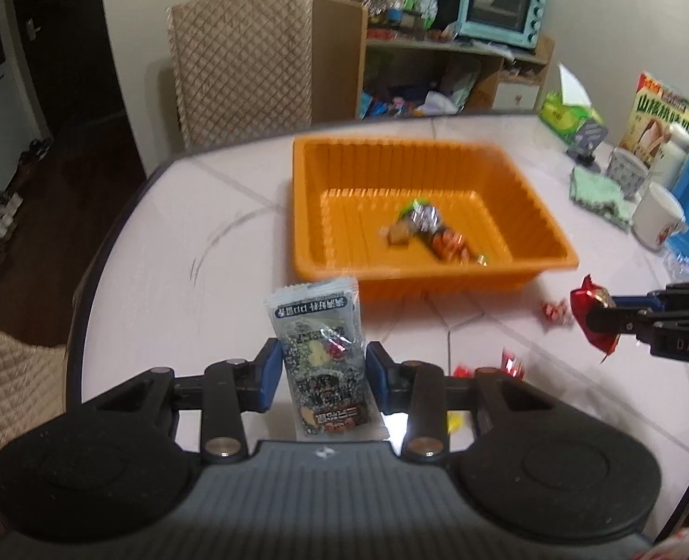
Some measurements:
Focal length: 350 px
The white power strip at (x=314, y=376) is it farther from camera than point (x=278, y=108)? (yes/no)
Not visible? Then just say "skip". skip
Where in the image do you see a grey snack packet, and how far from the camera (in meters)? Not visible? Then just say "skip". (x=322, y=355), 0.148 metres
